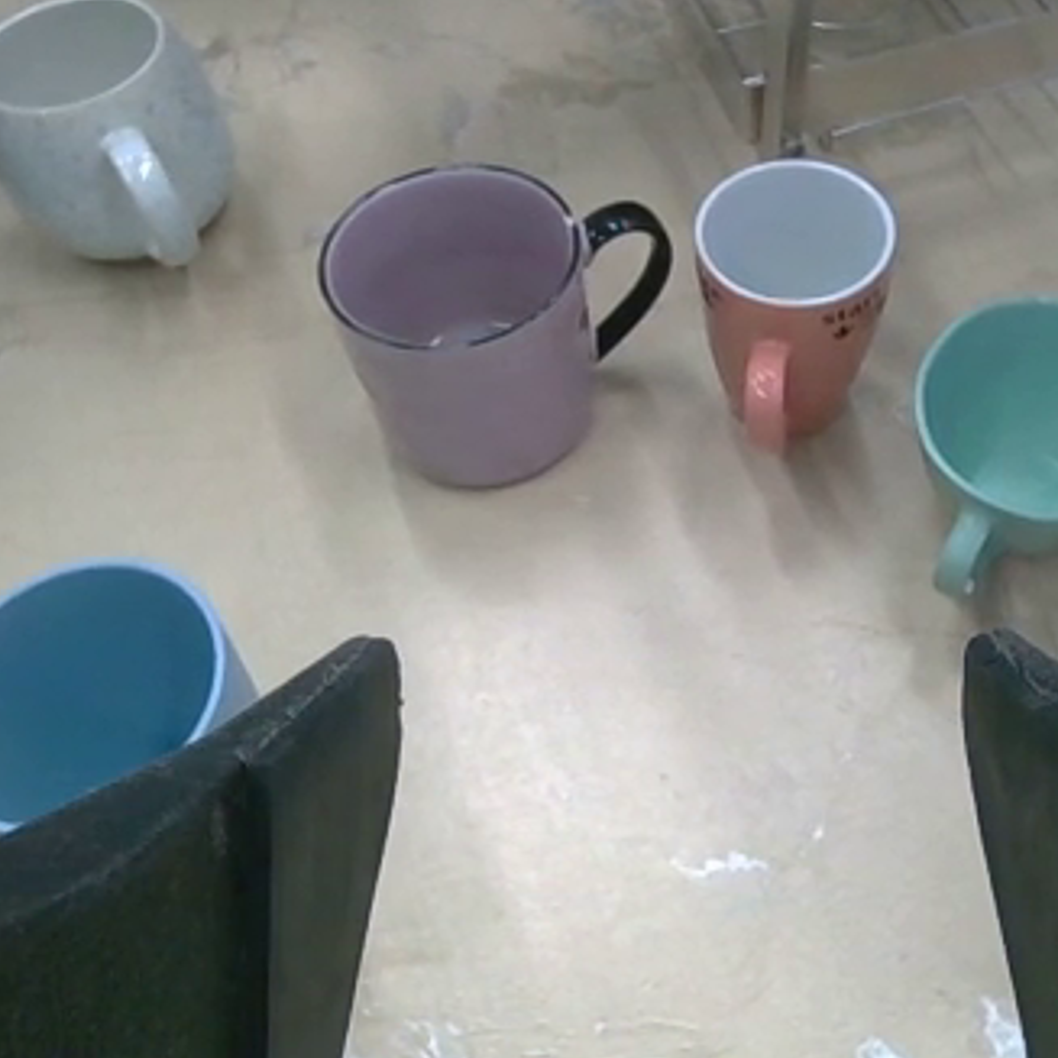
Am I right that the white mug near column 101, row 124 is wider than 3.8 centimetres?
Yes
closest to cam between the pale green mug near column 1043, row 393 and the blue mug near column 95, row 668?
the blue mug
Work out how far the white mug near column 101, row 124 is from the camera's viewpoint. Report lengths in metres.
Roughly 0.488 metres.
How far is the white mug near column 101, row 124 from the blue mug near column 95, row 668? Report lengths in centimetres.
Looks like 23.6 centimetres.
